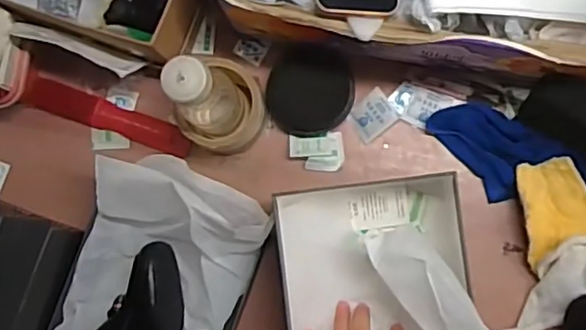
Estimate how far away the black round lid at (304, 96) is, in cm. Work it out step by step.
Edge pixels: (309, 46), (309, 137)
Real size ≈ 9.7 cm
Size in pixels = 137 - 46 = 91 px
Focal length ≈ 610 px
Depth = focal length · real size / size in pixels = 610 · 9.7 / 91 = 65.0 cm
